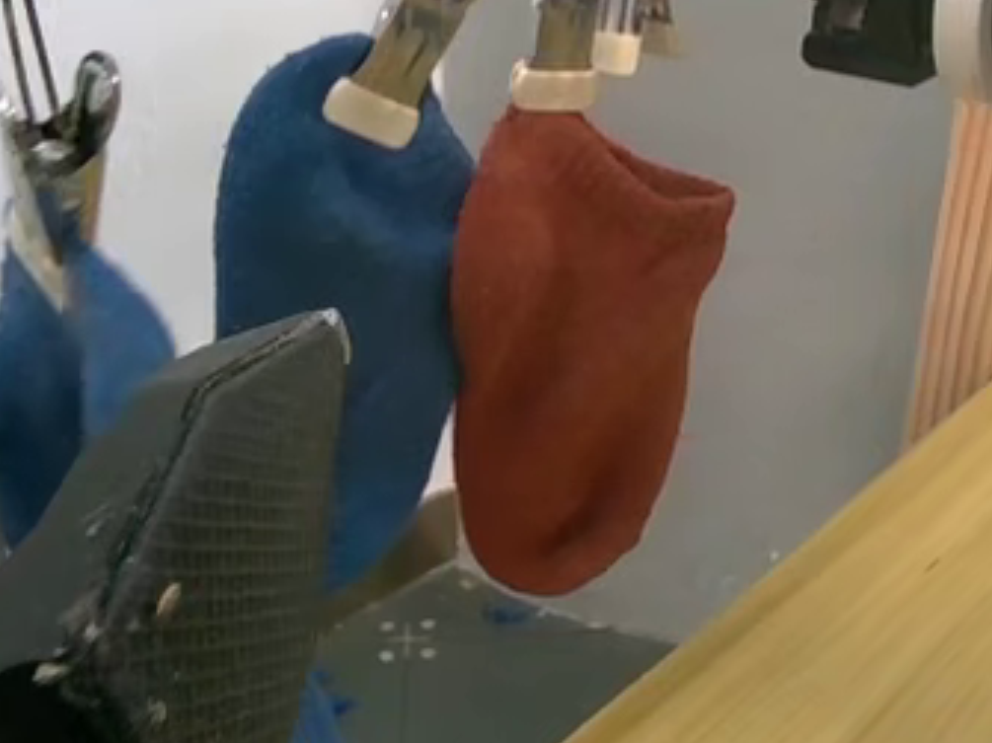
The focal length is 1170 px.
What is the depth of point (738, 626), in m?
0.413
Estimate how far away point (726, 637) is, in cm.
40.7
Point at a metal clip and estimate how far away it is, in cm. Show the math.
Location: (371, 105)
Edges: (377, 21), (443, 54)
Size in pixels = √((443 − 377)² + (54 − 21)²) = 74 px
True size ≈ 1.6 cm
Distance = focal length × true size / size in pixels = 1170 × 1.6 / 74 = 25.3 cm
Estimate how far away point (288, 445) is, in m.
0.092
